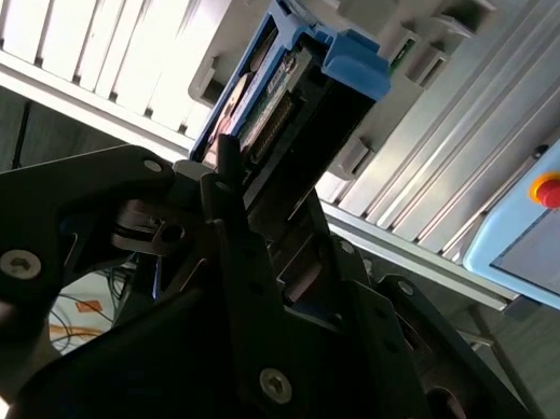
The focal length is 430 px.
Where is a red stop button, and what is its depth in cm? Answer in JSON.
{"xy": [551, 187], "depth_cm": 42.3}
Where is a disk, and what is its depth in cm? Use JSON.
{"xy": [301, 86], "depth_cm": 12.5}
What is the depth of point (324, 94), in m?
0.120
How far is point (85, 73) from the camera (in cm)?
43.3
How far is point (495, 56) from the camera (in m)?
0.414
